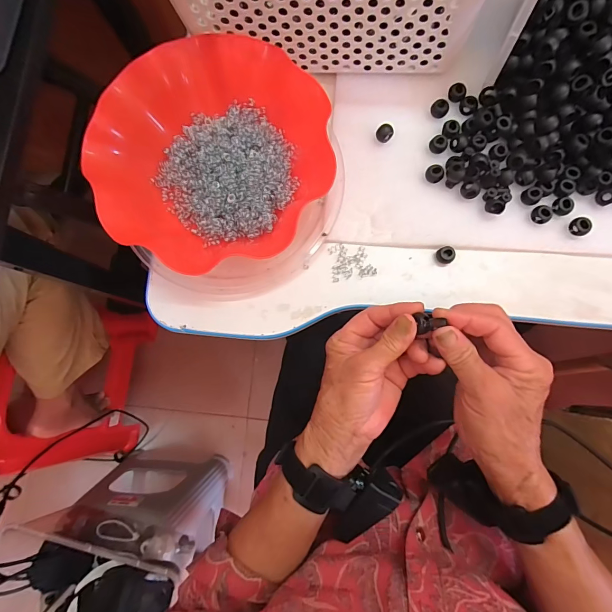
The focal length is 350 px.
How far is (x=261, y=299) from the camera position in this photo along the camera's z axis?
1.193 ft

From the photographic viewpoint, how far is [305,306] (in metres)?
0.36

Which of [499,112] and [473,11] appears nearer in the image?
[473,11]

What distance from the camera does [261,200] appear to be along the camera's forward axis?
0.34 meters

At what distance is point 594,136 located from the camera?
1.066 ft

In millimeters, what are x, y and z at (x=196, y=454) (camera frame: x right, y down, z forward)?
(-304, 413, 970)

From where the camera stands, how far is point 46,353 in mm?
609

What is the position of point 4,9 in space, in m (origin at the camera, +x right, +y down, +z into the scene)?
(-0.253, -0.249, 0.293)

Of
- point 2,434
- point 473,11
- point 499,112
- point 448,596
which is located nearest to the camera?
point 448,596

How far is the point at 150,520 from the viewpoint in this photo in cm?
68.4

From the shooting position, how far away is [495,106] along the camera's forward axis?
1.139 feet

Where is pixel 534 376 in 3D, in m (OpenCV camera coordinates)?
(0.163, 0.051, 0.250)

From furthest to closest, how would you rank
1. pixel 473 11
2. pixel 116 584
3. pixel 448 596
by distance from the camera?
pixel 116 584 → pixel 473 11 → pixel 448 596

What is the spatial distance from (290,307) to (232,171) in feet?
0.49

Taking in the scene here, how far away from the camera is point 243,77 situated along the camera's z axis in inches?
13.91

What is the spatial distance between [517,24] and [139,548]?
91.7 cm

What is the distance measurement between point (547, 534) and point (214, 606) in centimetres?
26.4

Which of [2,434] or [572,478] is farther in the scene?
[2,434]

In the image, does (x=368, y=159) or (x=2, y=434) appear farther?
(x=2, y=434)

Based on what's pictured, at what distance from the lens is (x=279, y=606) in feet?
0.75

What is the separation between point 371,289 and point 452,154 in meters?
0.16

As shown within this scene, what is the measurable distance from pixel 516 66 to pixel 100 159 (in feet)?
1.32

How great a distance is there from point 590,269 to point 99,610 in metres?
0.82
